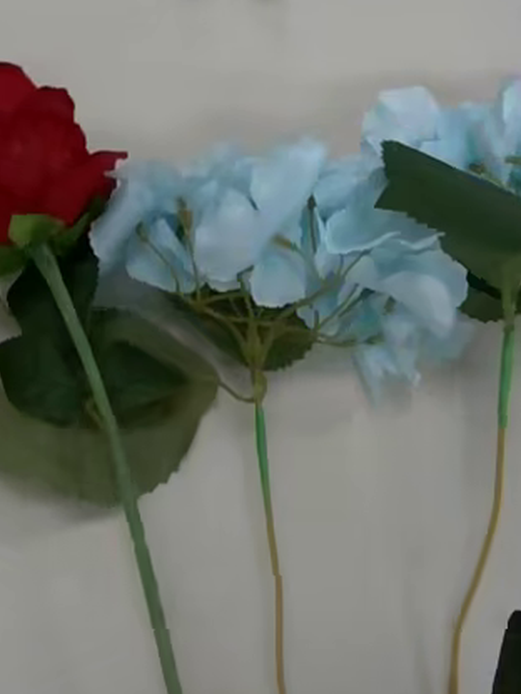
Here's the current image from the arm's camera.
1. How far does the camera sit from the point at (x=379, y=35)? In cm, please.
It's about 38.8 cm away.
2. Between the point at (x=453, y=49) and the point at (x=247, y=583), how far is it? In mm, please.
337 mm or so.
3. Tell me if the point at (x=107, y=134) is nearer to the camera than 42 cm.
yes
